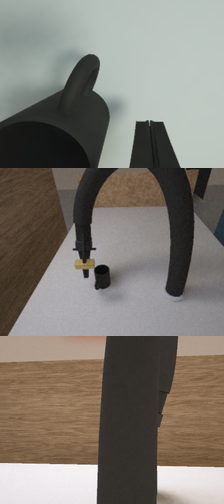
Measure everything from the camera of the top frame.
1. How far does pixel (193, 100) lie from the point of view of this shot? Roughly is fine. Tell me briefly.
Estimated at 161 mm.
2. Distance of the mug at pixel (46, 151) from the lens? Roughly is fine. Answer in a sentence.
It's 148 mm away.
3. Quick one: depth of pixel (21, 16)? Roughly is fine. Answer in a sentence.
The camera is 164 mm from pixel (21, 16).
